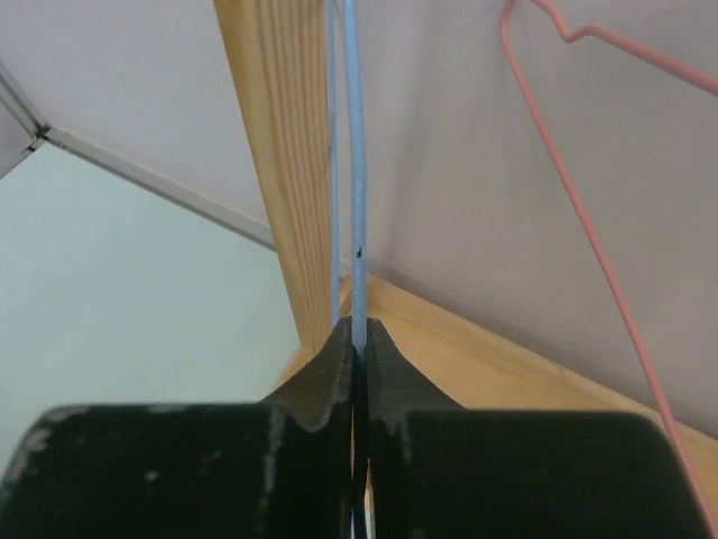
What's the z-distance of the spot at (264, 191) from the camera (mm)? The depth is 212 mm.
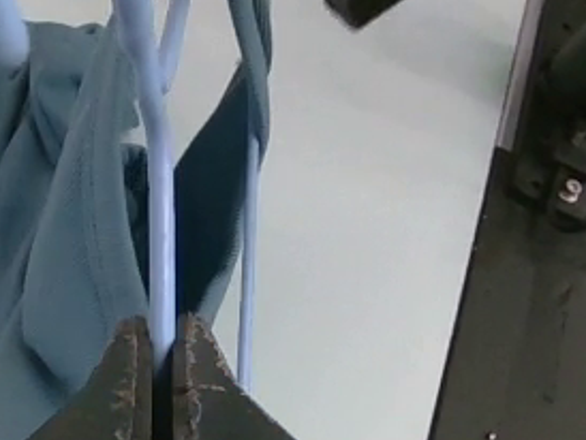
What's the z-distance of the spot at (236, 406) from the camera (mm)? The depth is 100 mm.
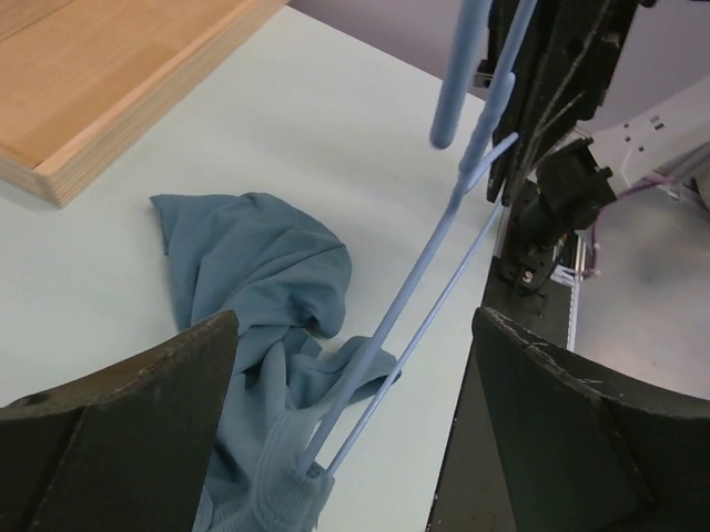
What's the z-distance of the spot at (554, 223) from the camera (mm)? The depth is 553 mm.
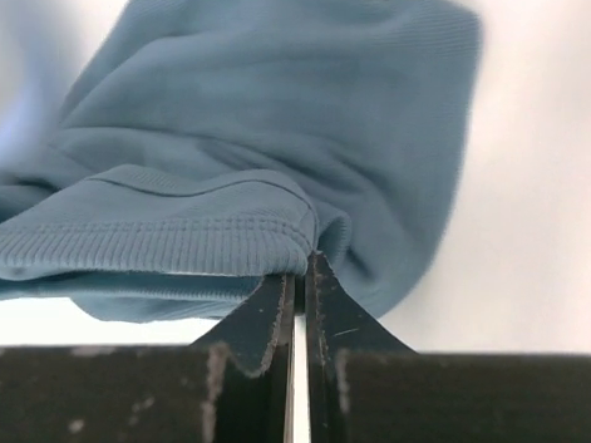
What's the z-distance of the spot at (282, 33) from the camera (mm)? The depth is 209 mm.
